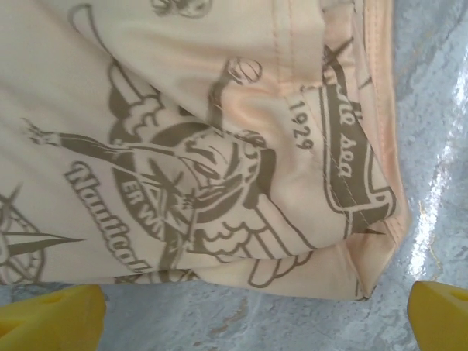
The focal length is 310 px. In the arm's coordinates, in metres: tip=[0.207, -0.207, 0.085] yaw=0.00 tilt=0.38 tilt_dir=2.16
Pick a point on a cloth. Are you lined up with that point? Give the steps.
Cloth: pixel (187, 139)
Going straight down, the gripper lands at: (279, 243)
Error right in the image: about -0.045 m
Error up in the image: about 0.050 m
Image right, in the arm's axes = (cos(yaw), sin(yaw)) = (cos(0.00), sin(0.00)) = (1.000, 0.000)
Image up, in the arm's axes = (-sin(yaw), cos(yaw)) = (0.000, 1.000)
Move = error right * image right + error up * image up = -0.045 * (1.000, 0.000) + 0.050 * (0.000, 1.000) = (-0.045, 0.050) m
Goal = tip + move = (0.207, -0.207) + (-0.045, 0.050) = (0.162, -0.157) m
Distance to move = sqrt((-0.045)^2 + 0.050^2) = 0.067 m
Lined up (within 0.02 m)? 0.067 >= 0.02, so no
